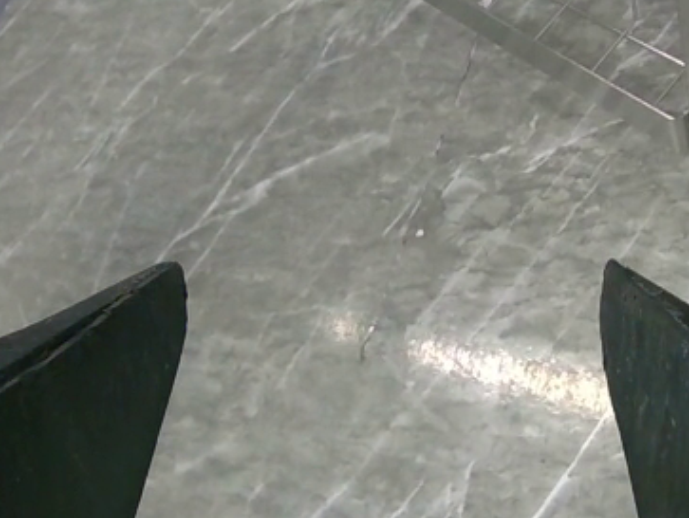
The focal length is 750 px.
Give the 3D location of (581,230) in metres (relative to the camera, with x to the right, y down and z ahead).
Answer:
(0.121, -0.014, 0.372)

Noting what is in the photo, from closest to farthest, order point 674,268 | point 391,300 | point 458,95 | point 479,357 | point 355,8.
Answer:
point 674,268 < point 479,357 < point 391,300 < point 458,95 < point 355,8

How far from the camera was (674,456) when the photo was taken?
4.01 inches

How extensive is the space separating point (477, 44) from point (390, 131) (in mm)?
77

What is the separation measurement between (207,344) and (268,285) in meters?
0.050

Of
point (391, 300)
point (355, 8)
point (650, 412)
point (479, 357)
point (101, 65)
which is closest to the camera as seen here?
point (650, 412)

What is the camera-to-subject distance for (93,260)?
1.746 ft

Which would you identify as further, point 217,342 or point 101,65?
point 101,65

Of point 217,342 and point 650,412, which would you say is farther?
point 217,342

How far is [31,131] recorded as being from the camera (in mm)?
626

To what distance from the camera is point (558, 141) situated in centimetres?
39.6

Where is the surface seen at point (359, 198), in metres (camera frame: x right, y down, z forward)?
(0.009, -0.037, 0.445)

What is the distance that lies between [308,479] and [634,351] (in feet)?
0.978

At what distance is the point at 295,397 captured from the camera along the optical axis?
41.7cm

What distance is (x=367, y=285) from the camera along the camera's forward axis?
16.56 inches

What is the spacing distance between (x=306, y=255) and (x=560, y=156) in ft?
0.520

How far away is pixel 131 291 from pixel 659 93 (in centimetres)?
33.4

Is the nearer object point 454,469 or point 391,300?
point 454,469

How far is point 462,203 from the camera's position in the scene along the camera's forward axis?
1.347 ft

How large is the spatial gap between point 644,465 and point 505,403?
24.7cm

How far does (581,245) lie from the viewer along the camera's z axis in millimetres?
370

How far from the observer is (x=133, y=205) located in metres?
0.534

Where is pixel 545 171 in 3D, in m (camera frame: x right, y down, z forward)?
(0.109, -0.047, 0.393)
